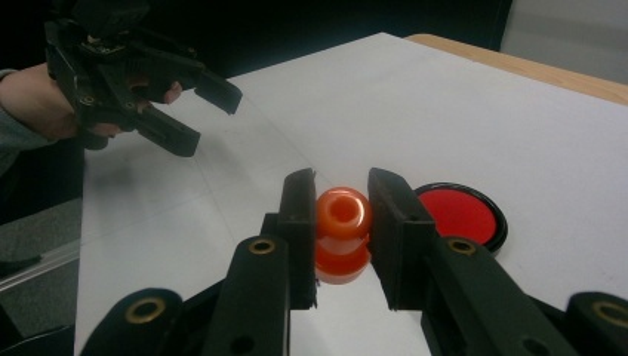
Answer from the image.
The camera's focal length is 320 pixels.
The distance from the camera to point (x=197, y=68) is 26.3 centimetres.
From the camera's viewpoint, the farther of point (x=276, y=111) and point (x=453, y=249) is point (x=276, y=111).
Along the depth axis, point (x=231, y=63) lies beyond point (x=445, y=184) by 42.3 centimetres.
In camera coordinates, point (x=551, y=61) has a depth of 145.2 centimetres.
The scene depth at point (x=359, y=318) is 18.3 centimetres.
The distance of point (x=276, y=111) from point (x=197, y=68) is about 13.6 centimetres.
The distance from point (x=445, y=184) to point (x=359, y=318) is 11.8 centimetres.
